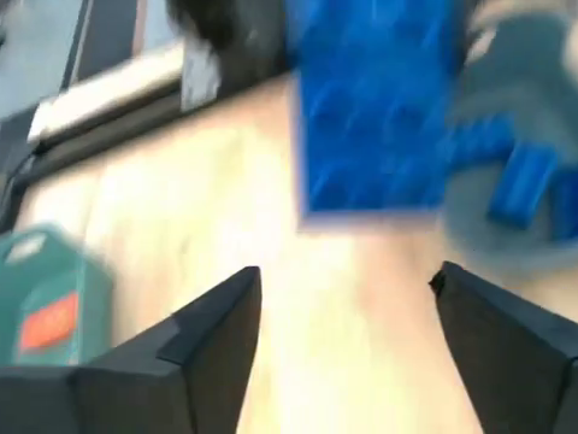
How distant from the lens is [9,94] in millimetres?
2824

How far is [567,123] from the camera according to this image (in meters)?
0.307

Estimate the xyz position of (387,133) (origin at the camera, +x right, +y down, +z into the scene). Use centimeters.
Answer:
(2.5, -2.1, 9.6)

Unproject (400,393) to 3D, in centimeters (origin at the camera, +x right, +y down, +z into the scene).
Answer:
(8.0, 12.8, 27.5)

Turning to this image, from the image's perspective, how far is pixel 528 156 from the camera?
0.296 m

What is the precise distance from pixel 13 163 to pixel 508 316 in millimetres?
679

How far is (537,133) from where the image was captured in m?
0.320

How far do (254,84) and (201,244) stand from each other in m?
0.213

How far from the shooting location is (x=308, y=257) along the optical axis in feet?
1.167

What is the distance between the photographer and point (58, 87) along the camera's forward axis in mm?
2610

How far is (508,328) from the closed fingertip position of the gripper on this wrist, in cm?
4.6

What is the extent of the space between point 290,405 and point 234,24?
39.3 centimetres

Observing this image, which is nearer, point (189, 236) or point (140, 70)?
point (189, 236)

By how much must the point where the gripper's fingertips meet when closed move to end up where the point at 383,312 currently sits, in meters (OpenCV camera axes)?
(0.059, 0.056, 0.198)

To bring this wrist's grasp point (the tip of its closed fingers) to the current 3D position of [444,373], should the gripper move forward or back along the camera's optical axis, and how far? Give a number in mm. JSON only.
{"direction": "forward", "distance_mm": 161}

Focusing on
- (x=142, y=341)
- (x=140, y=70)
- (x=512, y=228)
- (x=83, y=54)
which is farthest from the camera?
(x=83, y=54)

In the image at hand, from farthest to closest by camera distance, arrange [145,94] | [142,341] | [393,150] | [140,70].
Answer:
[140,70] > [145,94] > [393,150] > [142,341]

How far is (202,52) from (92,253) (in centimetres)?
29.3

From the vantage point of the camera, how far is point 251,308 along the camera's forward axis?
93mm

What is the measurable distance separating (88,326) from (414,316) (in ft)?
0.948

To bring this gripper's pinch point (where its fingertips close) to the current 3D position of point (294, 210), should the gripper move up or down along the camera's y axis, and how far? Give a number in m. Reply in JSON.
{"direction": "up", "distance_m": 0.027}

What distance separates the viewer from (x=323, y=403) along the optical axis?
0.292m

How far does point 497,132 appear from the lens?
0.319 meters

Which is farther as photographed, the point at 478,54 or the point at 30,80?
the point at 30,80

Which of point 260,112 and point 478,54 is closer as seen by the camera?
point 478,54

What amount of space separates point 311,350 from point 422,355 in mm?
87

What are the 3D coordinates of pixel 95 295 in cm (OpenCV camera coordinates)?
(-18.8, 7.7, 39.0)
